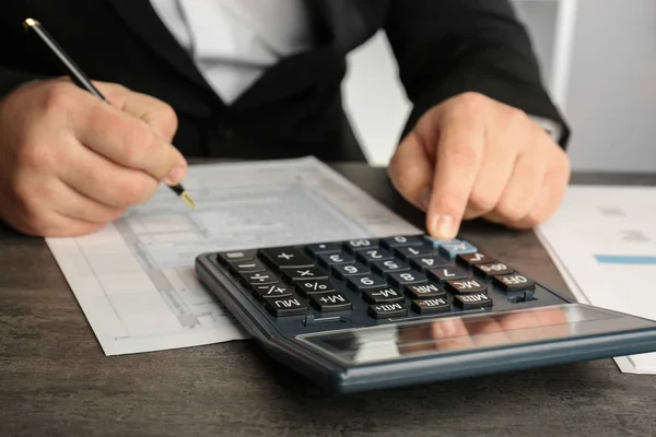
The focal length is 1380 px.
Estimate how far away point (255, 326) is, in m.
0.54
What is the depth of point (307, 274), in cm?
58.2
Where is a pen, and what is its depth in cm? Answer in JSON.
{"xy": [86, 84], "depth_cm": 70.9}
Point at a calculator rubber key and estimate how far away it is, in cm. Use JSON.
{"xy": [284, 258], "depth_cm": 60.1}
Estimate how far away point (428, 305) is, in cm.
55.3
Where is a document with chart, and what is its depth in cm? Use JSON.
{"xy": [171, 239], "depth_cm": 68.7}
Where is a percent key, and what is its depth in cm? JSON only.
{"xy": [314, 286], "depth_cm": 56.7}
